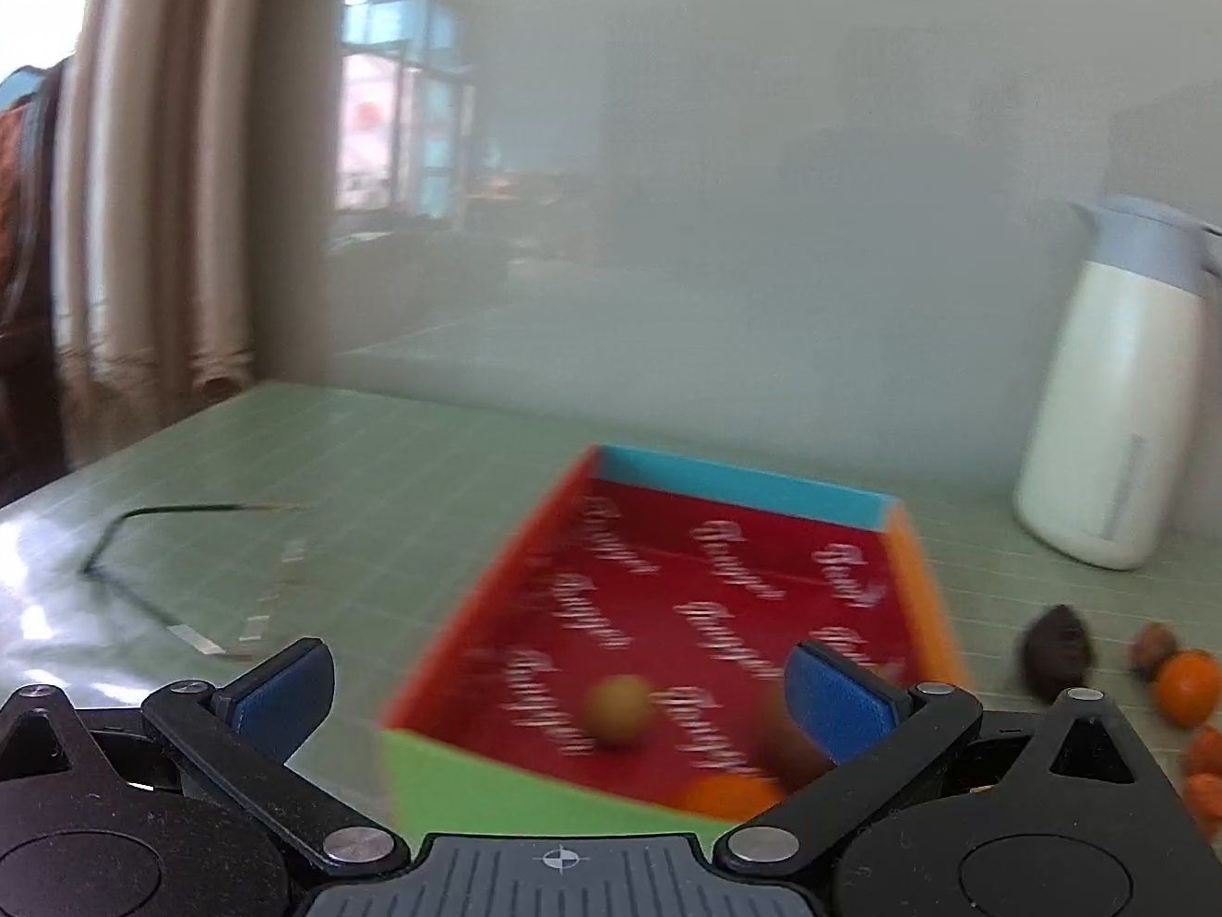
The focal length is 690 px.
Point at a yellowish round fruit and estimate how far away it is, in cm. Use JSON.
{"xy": [618, 705], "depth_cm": 23.1}
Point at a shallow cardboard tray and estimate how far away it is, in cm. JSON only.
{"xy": [664, 479], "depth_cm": 36.4}
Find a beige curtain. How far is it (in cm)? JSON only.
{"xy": [166, 147], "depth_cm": 53.3}
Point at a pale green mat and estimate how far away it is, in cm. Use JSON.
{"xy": [397, 479], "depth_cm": 44.0}
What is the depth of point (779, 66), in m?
0.457
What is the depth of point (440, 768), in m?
0.158
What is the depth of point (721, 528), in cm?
36.3
